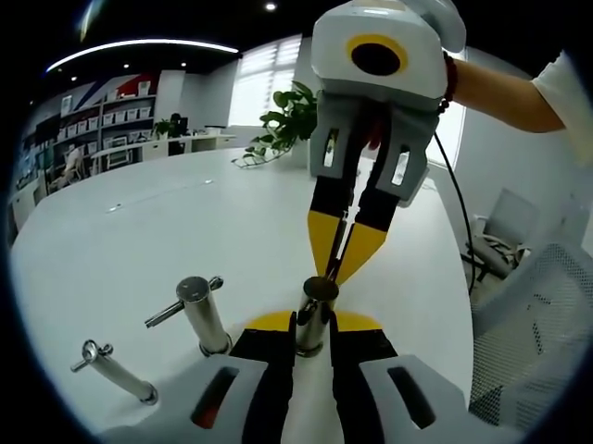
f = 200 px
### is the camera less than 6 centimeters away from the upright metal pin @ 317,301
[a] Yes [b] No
[b] No

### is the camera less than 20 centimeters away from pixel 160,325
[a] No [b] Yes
[b] Yes

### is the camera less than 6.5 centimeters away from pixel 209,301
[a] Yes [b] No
[b] No

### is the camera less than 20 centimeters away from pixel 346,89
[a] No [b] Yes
[b] Yes

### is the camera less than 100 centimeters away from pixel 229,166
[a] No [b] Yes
[b] Yes

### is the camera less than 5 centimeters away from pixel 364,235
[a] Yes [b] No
[b] No

